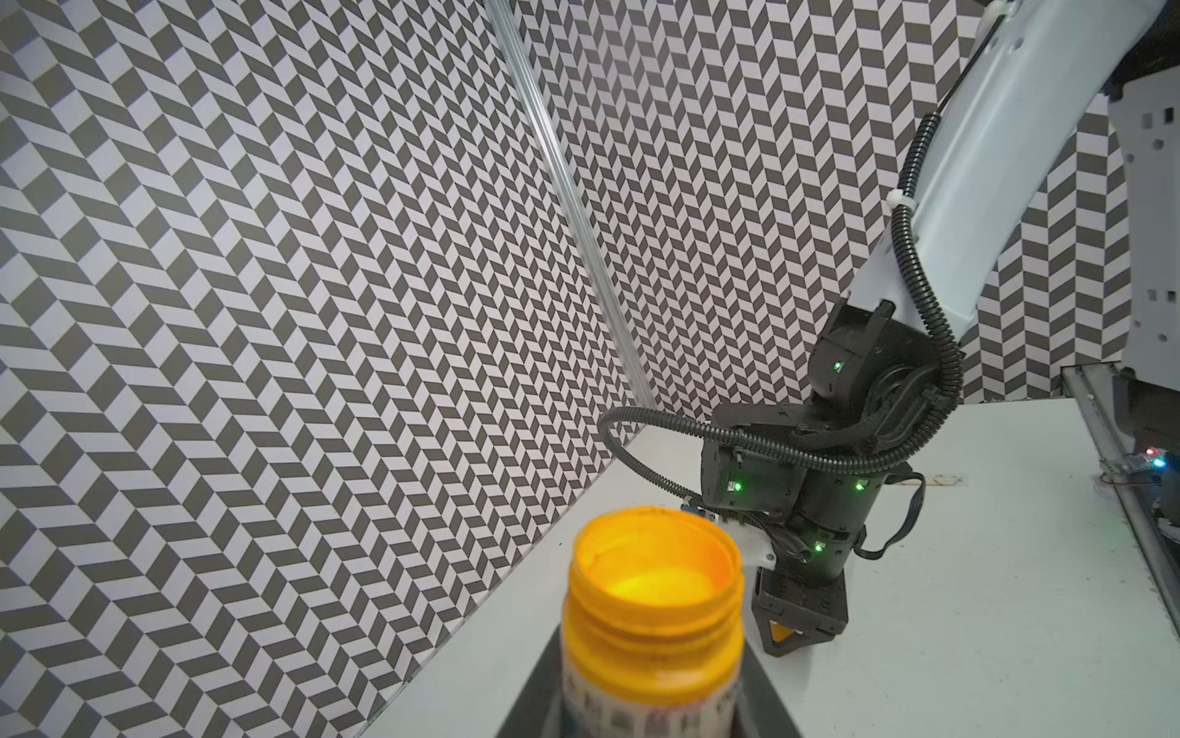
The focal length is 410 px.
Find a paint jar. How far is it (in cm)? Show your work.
Position in the image: (653, 639)
Endpoints: (562, 622), (741, 622)
Apparent span = 741 − 562 = 179 px
Physical span ≈ 2.9 cm
Depth = focal length × physical span / apparent span = 410 × 2.9 / 179 = 6.6 cm
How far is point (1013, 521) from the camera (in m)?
0.398
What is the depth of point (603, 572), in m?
0.069
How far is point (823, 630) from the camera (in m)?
0.311
